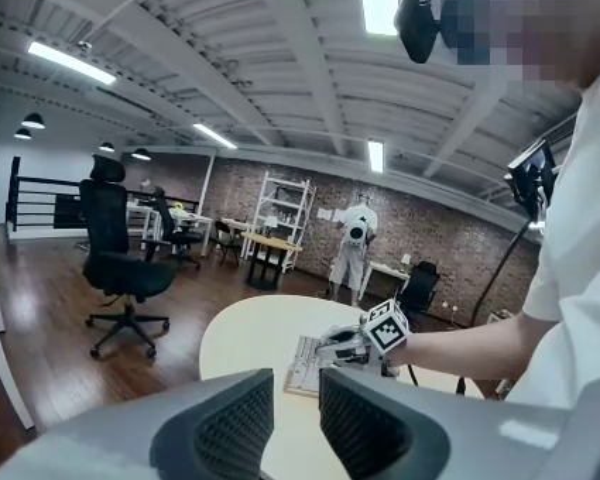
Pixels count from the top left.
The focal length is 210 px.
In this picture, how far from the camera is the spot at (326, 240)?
14.3 ft
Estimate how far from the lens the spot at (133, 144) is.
17.3 ft
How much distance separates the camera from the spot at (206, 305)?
6.8 ft
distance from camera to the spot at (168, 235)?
9.2 ft
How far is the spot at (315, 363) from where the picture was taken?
1.4 ft
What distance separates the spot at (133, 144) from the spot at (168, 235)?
16.3 ft
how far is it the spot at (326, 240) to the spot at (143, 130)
17.8 ft
